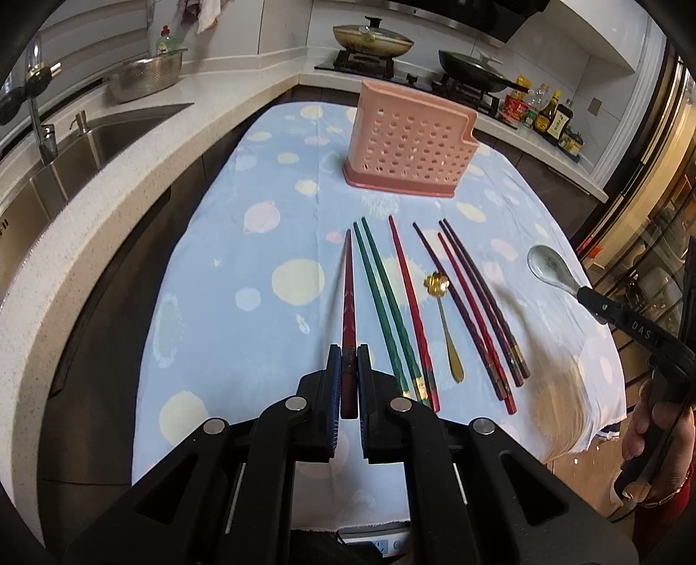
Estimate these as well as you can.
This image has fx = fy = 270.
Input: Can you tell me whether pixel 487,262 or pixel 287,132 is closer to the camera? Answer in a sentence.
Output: Pixel 487,262 is closer.
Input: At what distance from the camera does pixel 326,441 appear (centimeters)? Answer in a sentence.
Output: It's 6.0 centimetres away.
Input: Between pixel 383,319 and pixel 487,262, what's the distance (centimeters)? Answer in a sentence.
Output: It comes to 18.9 centimetres.
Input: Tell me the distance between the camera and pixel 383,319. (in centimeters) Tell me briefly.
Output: 24.3 centimetres, roughly.
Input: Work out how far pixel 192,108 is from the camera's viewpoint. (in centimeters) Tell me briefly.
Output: 36.0 centimetres.
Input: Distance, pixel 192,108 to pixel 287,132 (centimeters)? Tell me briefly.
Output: About 20.1 centimetres apart.
